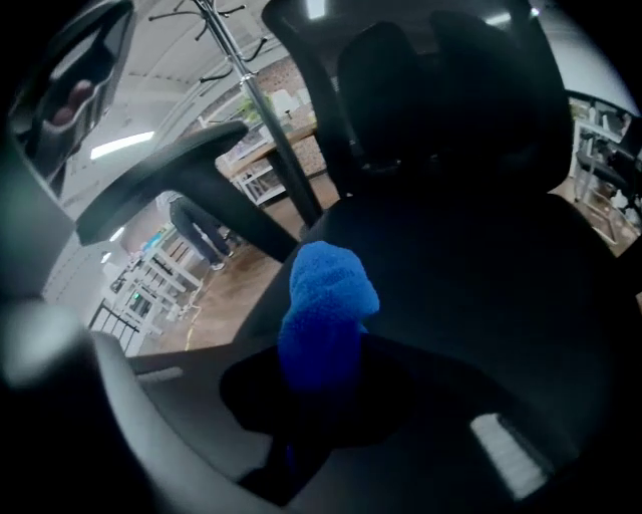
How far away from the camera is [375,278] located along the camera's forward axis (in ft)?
0.545

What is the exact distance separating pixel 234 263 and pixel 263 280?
690 millimetres

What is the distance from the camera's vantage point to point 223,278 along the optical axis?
149.8 centimetres

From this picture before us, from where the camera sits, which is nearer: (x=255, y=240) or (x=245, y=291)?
(x=255, y=240)

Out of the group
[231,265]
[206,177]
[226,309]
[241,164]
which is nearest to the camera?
[206,177]

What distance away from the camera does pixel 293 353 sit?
0.065 metres

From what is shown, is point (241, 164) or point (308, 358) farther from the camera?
point (241, 164)

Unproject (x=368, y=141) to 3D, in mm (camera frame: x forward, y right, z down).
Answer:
(214, 78, -193)

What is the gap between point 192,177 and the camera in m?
0.137

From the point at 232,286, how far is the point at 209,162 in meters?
1.437

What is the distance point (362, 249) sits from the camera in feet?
0.672

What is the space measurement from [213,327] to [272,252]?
1.303 metres

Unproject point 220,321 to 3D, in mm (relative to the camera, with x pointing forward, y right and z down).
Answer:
(1063, -844, 547)

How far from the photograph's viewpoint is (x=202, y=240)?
54.41 inches

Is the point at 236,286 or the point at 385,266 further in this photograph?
the point at 236,286

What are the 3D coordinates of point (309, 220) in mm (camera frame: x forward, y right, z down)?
(1066, -90, -253)

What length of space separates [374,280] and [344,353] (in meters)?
0.113

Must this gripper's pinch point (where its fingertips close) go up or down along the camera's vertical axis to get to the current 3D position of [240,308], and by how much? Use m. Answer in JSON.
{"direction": "down", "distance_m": 0.362}

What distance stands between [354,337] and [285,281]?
151mm

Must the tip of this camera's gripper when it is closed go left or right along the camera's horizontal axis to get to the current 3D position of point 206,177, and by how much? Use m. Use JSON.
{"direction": "left", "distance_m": 0.137}

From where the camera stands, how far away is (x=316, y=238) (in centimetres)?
26.0

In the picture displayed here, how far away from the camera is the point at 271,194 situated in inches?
100.22

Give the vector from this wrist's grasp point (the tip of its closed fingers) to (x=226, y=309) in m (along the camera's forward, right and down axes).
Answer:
(1.024, -0.810, 0.407)

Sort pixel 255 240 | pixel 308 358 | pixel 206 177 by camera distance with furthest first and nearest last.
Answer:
pixel 255 240, pixel 206 177, pixel 308 358

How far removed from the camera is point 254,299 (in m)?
1.078

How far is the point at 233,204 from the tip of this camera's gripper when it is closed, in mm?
184

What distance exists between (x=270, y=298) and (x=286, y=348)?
0.135 m
